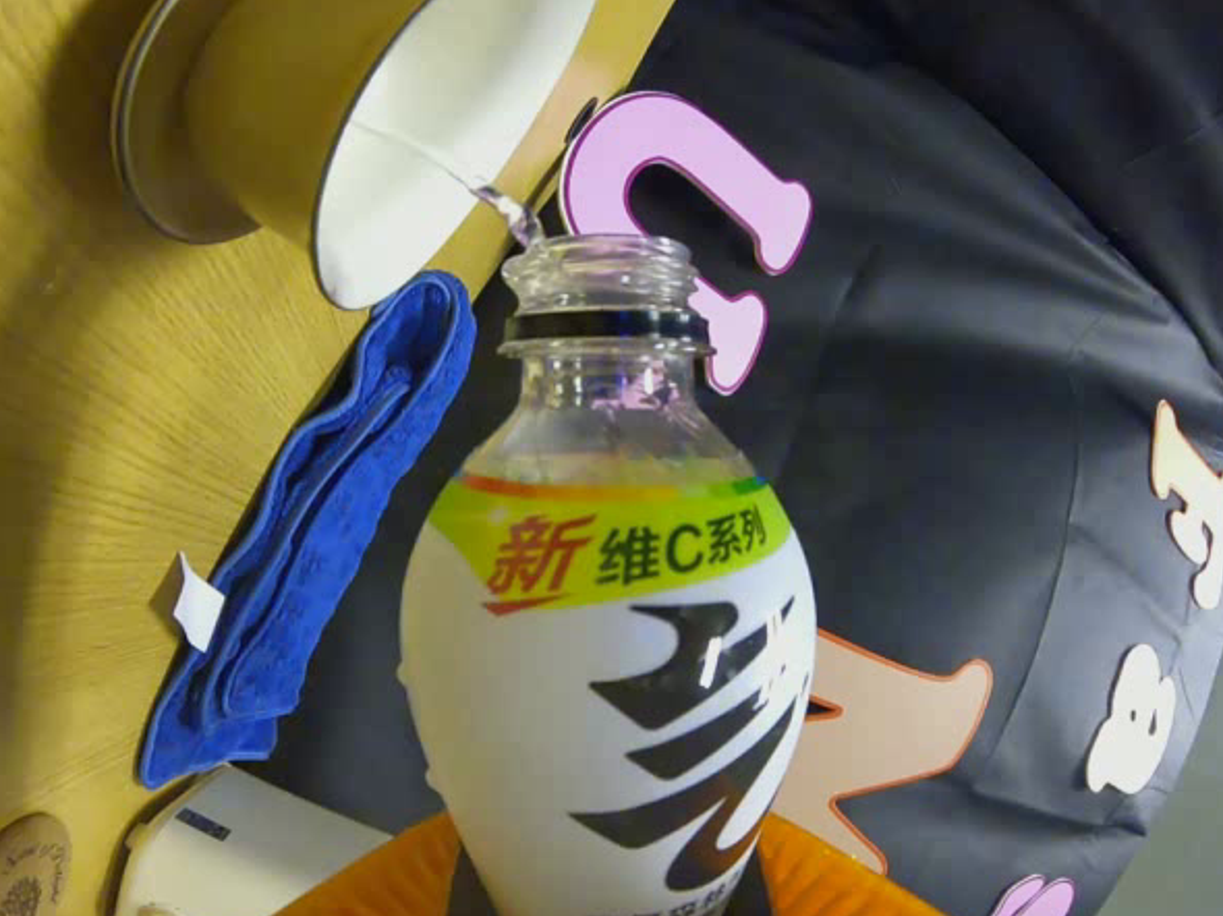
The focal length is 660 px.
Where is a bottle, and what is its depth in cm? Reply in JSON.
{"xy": [606, 599], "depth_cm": 7.7}
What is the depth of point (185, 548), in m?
0.306
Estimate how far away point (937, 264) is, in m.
0.769
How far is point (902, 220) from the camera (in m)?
0.745
